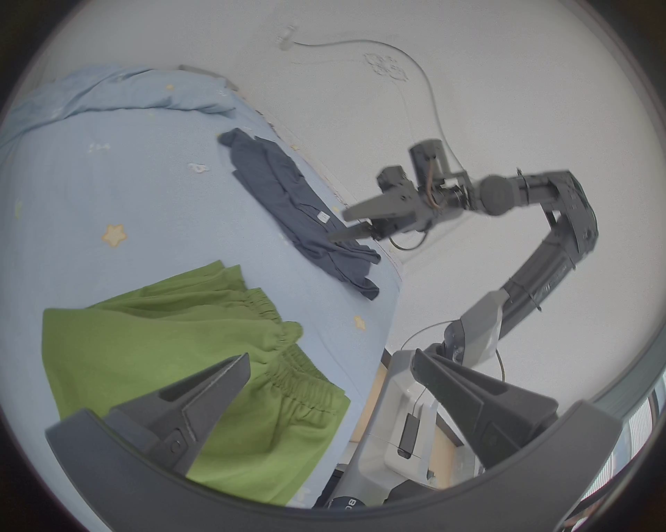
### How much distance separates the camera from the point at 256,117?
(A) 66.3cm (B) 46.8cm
(A)

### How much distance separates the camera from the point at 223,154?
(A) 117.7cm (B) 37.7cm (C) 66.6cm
(B)

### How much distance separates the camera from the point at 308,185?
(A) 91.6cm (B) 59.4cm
(B)

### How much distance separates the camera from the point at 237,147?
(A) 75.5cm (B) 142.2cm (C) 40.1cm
(C)

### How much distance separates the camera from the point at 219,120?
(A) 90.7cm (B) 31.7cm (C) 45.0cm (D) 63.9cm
(C)

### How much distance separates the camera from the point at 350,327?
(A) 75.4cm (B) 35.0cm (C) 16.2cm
(B)

